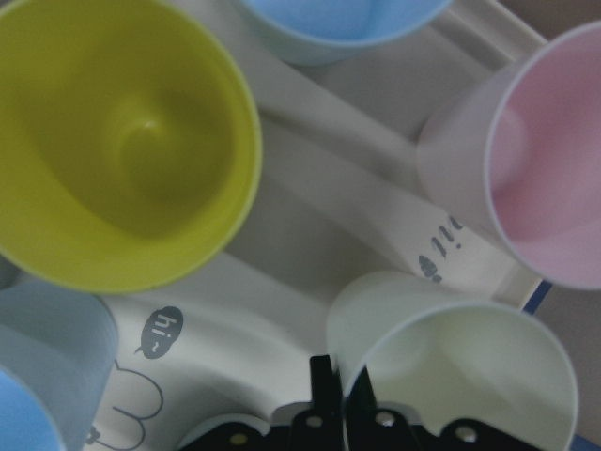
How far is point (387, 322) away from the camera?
0.461 ft

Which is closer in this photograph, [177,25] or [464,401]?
[177,25]

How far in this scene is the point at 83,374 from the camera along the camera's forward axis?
15.3 cm

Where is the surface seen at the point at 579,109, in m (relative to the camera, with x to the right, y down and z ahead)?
(0.106, -0.044, 0.167)

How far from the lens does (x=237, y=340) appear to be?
218 mm

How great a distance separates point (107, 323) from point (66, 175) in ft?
0.245

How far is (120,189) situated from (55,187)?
0.036m

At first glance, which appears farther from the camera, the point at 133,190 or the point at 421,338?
the point at 421,338

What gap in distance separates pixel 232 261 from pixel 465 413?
0.122 metres

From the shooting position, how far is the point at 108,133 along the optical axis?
0.180 metres

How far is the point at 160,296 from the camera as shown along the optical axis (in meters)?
0.209

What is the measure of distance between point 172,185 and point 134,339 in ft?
0.259

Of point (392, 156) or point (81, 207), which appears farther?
point (392, 156)

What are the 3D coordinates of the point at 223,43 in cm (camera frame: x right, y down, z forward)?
(-3.6, -8.0, 19.2)

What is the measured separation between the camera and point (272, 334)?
0.718 feet

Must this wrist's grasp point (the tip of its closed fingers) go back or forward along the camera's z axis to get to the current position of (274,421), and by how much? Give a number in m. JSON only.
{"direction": "back", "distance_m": 0.038}

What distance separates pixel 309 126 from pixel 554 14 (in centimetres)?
12.8

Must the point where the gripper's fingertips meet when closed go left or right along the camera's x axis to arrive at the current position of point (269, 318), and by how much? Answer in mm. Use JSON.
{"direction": "left", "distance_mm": 29}

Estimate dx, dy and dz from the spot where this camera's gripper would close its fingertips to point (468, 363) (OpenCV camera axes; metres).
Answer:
(0.060, 0.002, 0.030)

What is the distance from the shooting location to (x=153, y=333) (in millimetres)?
213

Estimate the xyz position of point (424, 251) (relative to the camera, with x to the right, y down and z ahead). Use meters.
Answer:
(0.060, 0.013, 0.218)

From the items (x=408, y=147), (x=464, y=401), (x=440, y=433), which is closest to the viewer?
(x=440, y=433)

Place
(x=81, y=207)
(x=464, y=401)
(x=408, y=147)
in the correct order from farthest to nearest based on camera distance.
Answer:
1. (x=408, y=147)
2. (x=464, y=401)
3. (x=81, y=207)

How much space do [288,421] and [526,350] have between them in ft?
0.337

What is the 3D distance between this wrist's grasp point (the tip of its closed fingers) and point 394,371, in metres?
0.063

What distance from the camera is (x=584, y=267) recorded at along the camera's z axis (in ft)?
0.476

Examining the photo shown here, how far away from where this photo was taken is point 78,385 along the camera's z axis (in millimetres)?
147
